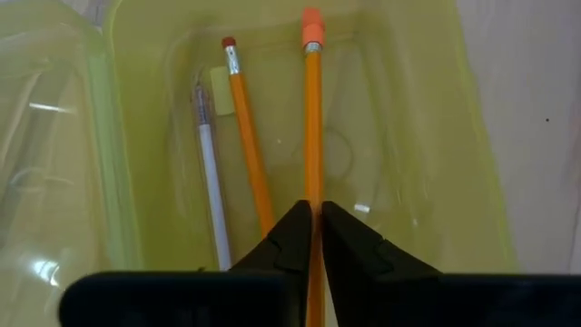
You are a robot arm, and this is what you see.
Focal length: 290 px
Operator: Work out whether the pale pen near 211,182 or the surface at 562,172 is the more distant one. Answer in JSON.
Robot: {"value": "surface at 562,172"}
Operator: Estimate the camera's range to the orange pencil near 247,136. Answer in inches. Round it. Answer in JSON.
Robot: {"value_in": 5}
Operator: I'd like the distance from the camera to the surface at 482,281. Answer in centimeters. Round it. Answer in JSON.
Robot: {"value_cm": 4}
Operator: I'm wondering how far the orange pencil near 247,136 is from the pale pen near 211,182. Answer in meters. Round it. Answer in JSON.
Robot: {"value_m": 0.03}
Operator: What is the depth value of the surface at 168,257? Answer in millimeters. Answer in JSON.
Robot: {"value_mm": 129}
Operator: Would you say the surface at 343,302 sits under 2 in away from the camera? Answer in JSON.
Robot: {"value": false}
